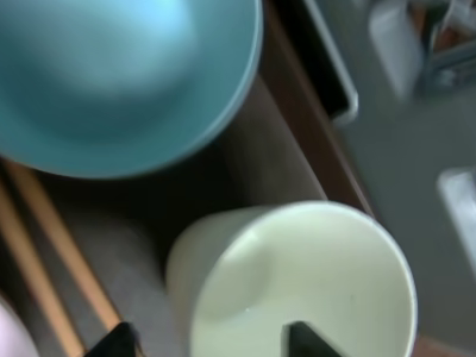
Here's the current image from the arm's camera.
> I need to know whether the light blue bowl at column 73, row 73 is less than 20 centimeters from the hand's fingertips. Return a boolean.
True
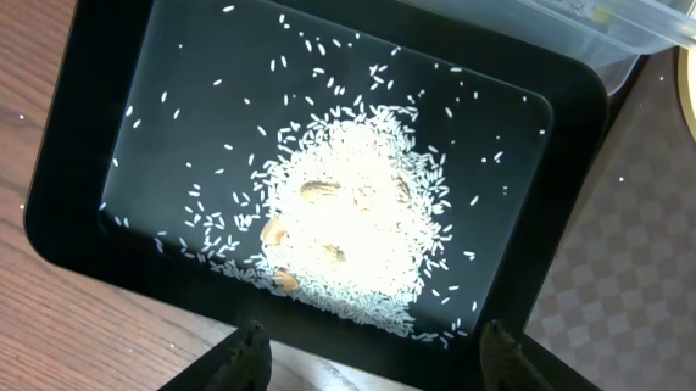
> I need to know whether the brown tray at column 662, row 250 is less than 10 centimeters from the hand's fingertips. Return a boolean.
False
